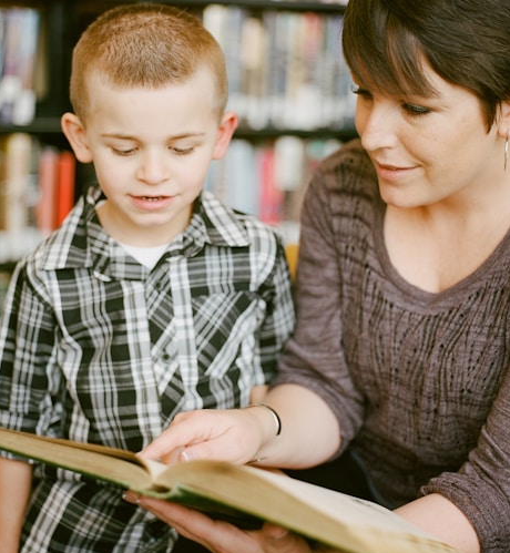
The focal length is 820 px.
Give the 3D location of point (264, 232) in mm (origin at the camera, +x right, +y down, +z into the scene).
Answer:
(14, -69, 1260)

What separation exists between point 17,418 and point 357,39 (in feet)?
2.30

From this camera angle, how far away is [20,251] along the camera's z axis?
6.79 feet

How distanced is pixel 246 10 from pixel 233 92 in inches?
9.1

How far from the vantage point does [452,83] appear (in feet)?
3.26

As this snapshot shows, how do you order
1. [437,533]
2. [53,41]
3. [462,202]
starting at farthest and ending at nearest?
1. [53,41]
2. [462,202]
3. [437,533]

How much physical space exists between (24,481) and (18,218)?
1024 mm

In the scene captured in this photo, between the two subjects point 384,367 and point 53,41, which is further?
point 53,41

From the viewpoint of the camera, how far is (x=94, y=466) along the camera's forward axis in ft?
2.46

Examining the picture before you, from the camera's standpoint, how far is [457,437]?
114 cm

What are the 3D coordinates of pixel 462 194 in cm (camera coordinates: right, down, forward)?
(29, -12, 115)

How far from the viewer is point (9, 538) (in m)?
1.17

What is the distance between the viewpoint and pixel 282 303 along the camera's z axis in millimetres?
1279

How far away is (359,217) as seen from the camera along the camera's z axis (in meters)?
1.25

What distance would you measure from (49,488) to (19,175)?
1074 millimetres

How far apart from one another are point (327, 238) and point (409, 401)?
0.28 m

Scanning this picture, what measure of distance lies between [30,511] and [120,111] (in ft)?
1.93

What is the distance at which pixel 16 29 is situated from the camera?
6.43 feet

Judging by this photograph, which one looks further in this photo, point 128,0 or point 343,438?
point 128,0

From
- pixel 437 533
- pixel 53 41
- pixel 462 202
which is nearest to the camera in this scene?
pixel 437 533

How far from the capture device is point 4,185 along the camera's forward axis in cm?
204

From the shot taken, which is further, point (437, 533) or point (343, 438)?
point (343, 438)

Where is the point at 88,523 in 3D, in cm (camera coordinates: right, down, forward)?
(-23, 34, 114)
